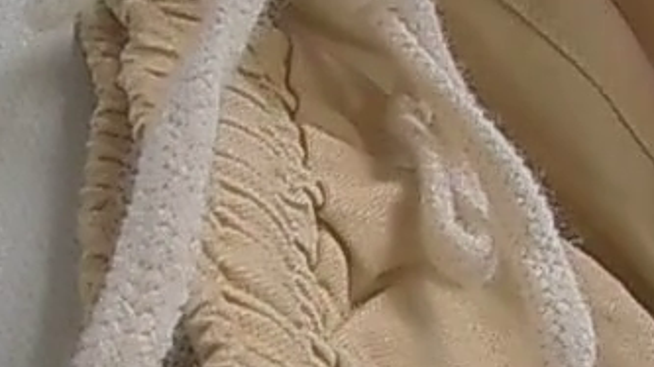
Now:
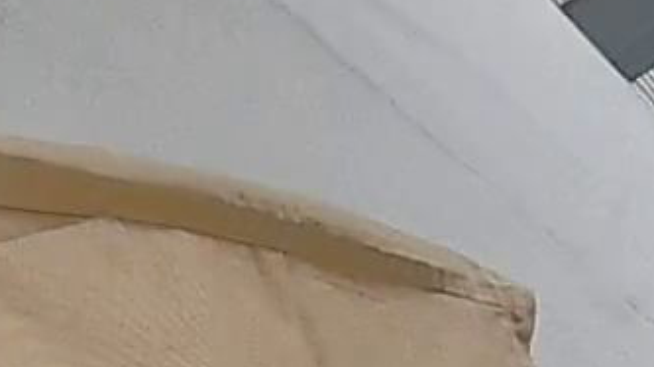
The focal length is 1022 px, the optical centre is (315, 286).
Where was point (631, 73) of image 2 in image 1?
out of view
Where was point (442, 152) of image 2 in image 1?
out of view
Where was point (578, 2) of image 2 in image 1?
out of view
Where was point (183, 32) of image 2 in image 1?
out of view
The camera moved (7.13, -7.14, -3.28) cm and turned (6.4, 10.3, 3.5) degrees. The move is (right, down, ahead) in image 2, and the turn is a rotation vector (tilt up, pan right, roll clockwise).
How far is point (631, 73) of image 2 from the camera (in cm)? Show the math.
Match in image 1: out of view, so can't triangulate
Depth by eye ≈ 139.0 cm
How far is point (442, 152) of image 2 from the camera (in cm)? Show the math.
Match in image 1: out of view, so can't triangulate
Depth by eye ≈ 62.4 cm
